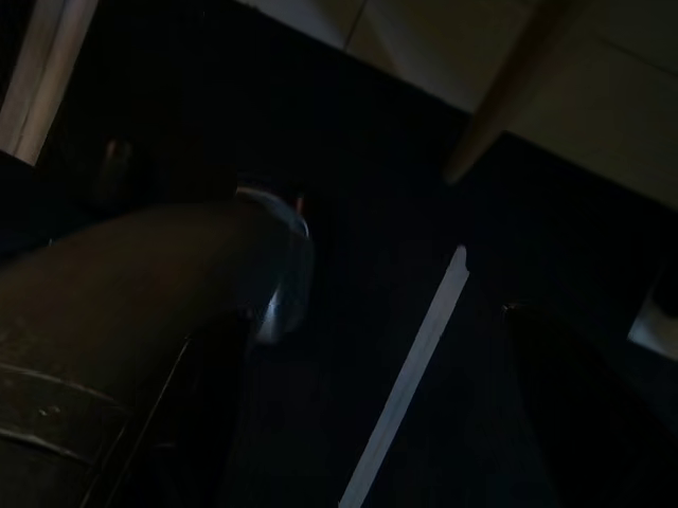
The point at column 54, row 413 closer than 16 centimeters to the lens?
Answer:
Yep.
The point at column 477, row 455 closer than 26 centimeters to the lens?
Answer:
Nope.
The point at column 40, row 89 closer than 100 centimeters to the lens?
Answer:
Yep.
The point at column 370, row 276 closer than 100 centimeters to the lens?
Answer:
Yep.
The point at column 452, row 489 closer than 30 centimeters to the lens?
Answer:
Nope.
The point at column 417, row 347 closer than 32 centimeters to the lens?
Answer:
Nope.
